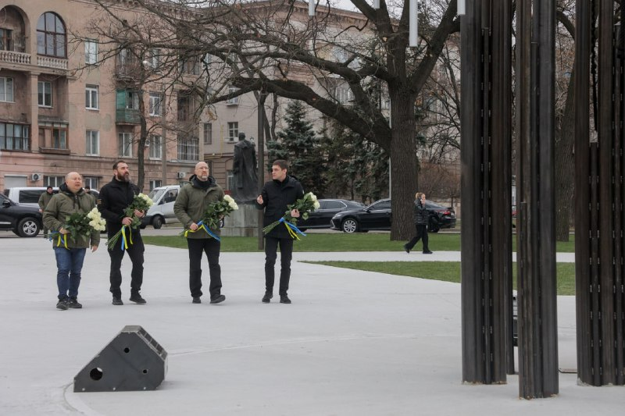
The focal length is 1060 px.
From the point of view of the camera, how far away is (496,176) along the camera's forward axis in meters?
8.39

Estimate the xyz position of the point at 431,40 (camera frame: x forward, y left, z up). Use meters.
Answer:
(32.75, -3.67, 5.17)

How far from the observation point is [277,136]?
6738 cm

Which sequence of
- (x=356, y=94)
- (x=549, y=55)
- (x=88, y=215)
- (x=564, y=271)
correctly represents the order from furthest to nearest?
(x=356, y=94) > (x=564, y=271) > (x=88, y=215) > (x=549, y=55)

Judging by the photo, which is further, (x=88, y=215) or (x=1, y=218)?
(x=1, y=218)

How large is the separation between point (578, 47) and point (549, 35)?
0.67m

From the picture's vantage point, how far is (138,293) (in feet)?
48.8

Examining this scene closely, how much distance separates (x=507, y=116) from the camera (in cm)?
849

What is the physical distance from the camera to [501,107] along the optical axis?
843cm

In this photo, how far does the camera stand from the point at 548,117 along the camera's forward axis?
7.70m

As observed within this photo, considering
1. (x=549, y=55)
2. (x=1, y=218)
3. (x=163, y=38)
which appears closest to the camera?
(x=549, y=55)

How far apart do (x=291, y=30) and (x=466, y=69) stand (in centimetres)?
2064

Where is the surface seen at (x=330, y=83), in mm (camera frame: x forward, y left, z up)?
(29953, -495, 3521)

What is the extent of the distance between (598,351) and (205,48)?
20.4 meters

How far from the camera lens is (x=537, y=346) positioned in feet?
25.0

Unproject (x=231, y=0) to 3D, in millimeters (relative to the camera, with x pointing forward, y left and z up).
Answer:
(28766, 2187, 5621)

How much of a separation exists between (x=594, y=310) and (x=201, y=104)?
66.1 feet

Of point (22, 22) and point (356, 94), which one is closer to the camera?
point (356, 94)

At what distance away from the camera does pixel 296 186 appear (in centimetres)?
1537

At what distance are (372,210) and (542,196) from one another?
3800 centimetres

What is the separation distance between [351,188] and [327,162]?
2.32 m

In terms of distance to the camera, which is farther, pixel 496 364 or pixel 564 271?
pixel 564 271

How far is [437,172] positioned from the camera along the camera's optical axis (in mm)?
64125
